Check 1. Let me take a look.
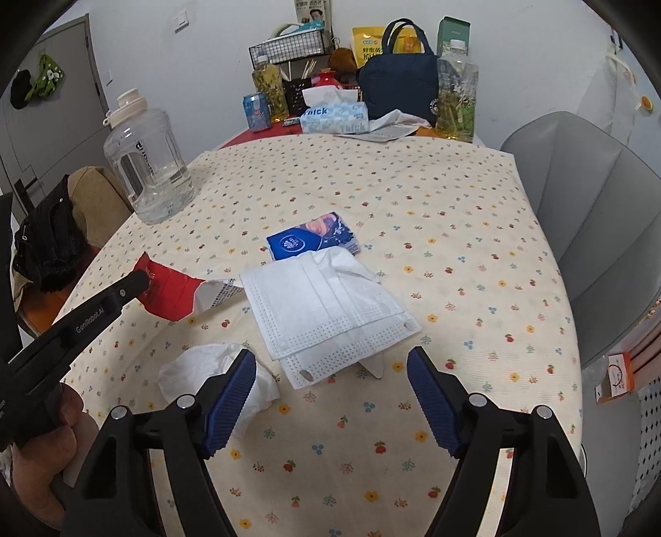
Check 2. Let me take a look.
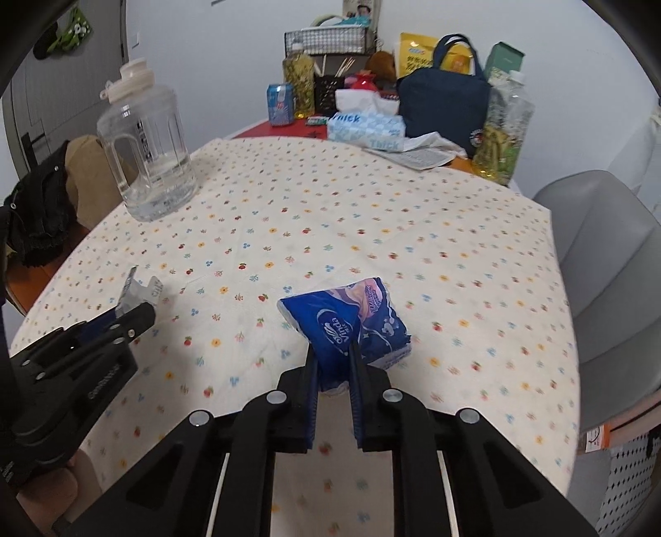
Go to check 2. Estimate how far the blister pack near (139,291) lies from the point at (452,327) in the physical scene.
About 250 millimeters
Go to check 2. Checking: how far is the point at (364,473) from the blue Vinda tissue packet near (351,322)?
About 95 millimeters
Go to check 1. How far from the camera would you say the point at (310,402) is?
About 152 millimeters
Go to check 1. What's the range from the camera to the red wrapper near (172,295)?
About 191 millimeters
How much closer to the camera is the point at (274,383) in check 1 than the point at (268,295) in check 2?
45 millimeters
